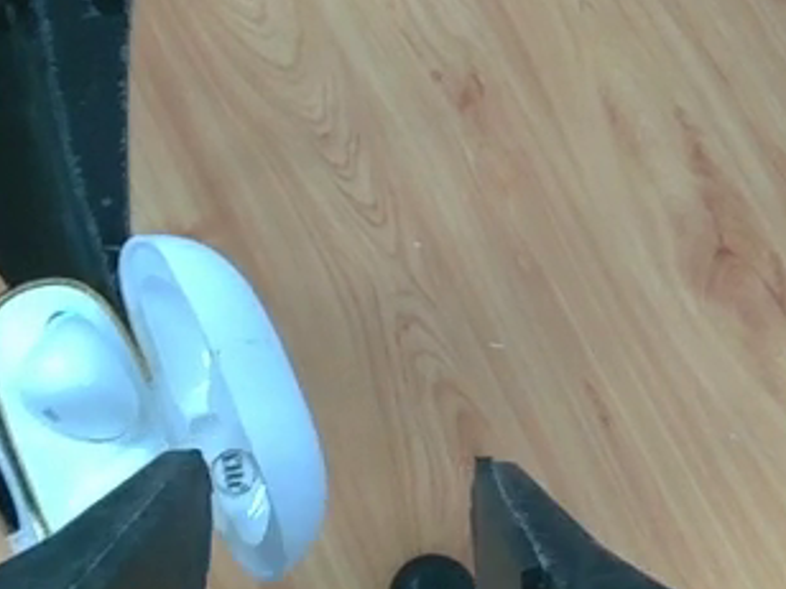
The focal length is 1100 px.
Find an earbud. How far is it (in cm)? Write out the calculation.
Position in the image: (75, 370)
Edge pixels: (31, 349), (140, 415)
Size in the image = √((140 - 31)² + (415 - 349)²) = 127 px
Physical size ≈ 1.7 cm
Depth = focal length · physical size / size in the image = 1100 · 1.7 / 127 = 14.7 cm
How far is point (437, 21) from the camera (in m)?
0.602
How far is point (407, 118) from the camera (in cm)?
57.5
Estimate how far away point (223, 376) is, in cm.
14.6
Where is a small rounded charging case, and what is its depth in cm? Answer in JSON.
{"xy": [174, 381], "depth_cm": 15.4}
